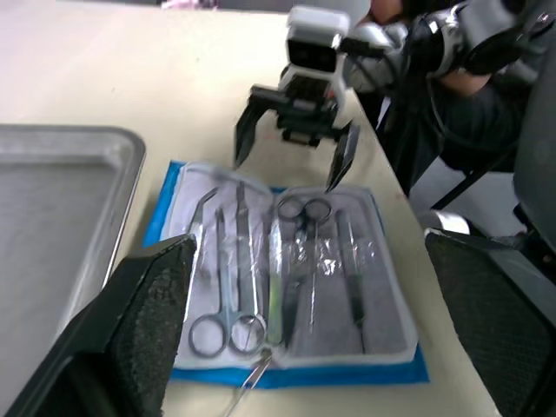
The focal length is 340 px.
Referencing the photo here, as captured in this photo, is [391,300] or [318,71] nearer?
[391,300]

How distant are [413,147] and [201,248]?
2.562 ft

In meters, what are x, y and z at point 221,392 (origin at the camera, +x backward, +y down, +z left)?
(-0.191, 0.103, 0.033)

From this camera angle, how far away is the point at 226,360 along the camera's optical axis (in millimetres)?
199

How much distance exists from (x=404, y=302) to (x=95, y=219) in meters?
0.247

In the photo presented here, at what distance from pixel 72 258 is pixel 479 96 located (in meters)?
0.963

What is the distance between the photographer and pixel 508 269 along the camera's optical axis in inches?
2.71

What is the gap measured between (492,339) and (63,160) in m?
0.370

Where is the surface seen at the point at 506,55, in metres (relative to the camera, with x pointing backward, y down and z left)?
(-0.322, -0.146, -0.217)

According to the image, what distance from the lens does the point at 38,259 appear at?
249mm

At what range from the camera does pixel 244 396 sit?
0.627ft

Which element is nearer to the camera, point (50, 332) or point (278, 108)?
point (50, 332)

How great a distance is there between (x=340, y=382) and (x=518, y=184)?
0.227 meters

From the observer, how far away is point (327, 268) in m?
0.251

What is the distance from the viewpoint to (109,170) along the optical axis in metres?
0.320

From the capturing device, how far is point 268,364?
0.659 feet

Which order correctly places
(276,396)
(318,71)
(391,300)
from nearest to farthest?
(276,396) < (391,300) < (318,71)

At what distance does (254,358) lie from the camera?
201 millimetres

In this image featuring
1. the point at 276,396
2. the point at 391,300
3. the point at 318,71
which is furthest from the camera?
the point at 318,71

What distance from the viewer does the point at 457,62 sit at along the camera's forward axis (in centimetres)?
35.0

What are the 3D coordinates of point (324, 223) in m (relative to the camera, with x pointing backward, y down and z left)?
(-0.282, 0.013, -0.037)

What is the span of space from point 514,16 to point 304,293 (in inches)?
12.11

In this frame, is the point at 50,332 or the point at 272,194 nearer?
the point at 50,332
